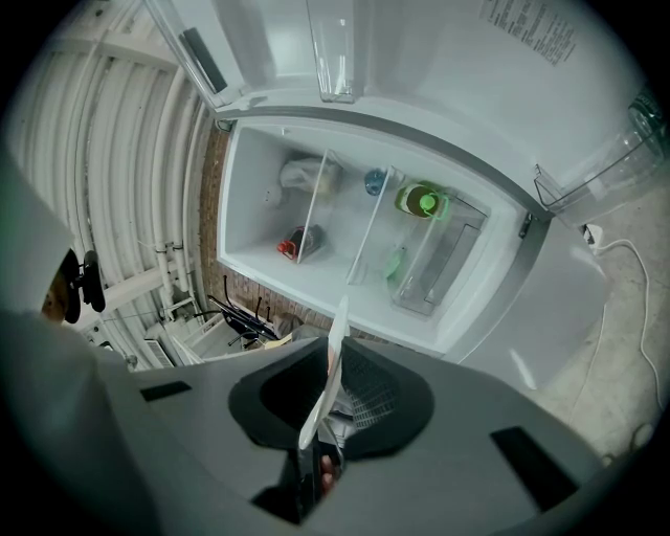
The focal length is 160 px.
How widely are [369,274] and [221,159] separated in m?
1.38

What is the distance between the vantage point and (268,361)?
0.07 meters

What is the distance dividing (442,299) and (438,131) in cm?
46.1

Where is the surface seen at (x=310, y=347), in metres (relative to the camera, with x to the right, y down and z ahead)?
(-0.016, 0.051, 0.090)

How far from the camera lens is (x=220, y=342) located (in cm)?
114.1

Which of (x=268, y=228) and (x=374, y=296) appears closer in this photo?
(x=374, y=296)

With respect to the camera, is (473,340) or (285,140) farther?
(285,140)

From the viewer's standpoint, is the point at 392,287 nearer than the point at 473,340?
No

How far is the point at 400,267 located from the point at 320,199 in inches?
19.58

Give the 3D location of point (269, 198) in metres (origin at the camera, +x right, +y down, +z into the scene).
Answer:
(-0.265, -0.262, 0.573)

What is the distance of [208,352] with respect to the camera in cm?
100.5

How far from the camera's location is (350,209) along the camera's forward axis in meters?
0.74

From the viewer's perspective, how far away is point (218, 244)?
47.7 centimetres

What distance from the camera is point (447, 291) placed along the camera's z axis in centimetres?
43.7

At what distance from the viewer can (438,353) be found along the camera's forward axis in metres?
0.40

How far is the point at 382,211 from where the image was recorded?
0.70 meters

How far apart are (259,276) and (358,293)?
0.33 m

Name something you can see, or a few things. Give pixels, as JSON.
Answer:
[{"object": "fridge door", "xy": [450, 63]}]
